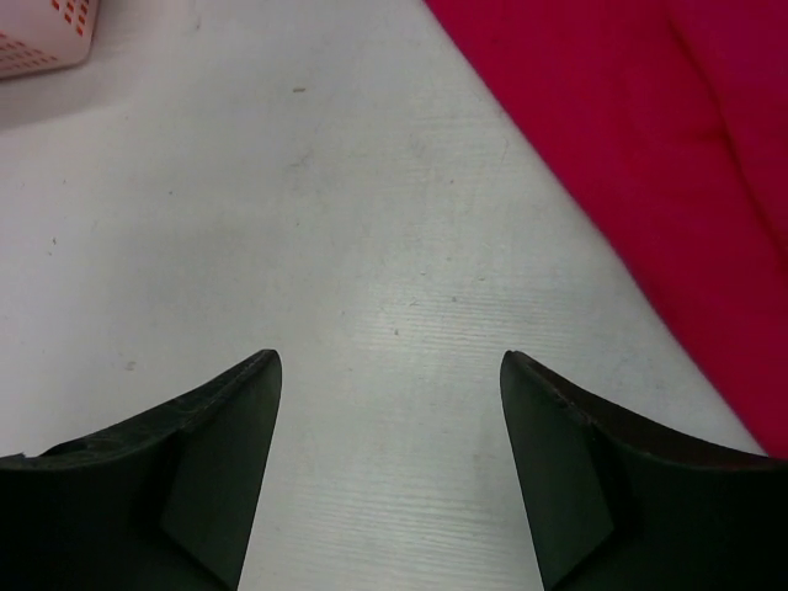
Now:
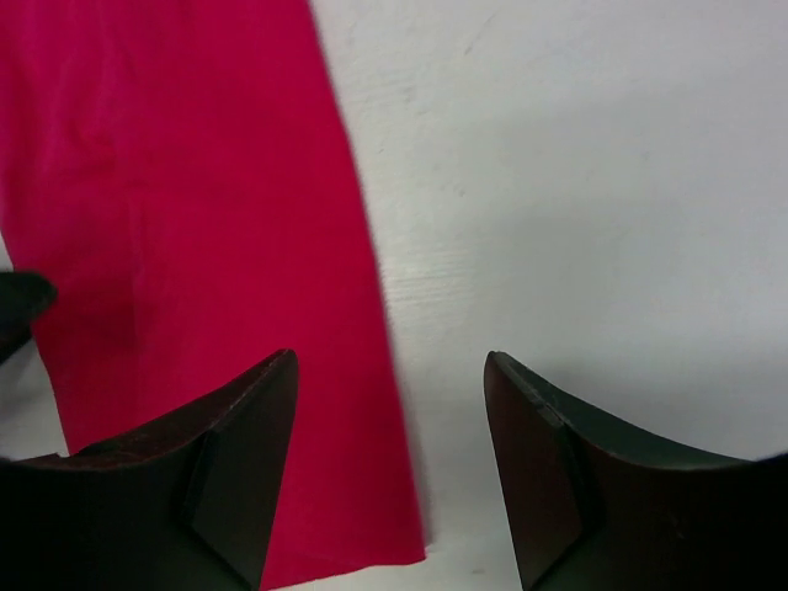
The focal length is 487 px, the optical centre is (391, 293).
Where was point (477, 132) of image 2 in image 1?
out of view
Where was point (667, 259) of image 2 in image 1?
out of view
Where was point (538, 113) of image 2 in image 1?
out of view
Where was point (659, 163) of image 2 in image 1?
out of view
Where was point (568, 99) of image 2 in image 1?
out of view
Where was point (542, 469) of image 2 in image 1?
on the gripper
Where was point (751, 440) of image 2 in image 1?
out of view
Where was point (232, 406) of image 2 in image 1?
on the gripper
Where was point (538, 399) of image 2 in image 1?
on the gripper
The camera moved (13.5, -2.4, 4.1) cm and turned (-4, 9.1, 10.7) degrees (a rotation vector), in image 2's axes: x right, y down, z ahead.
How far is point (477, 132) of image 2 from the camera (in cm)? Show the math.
Match in image 1: out of view, so can't triangulate
Estimated depth: about 22.1 cm
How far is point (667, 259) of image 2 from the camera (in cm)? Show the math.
Match in image 1: out of view, so can't triangulate
Estimated depth: about 20.3 cm
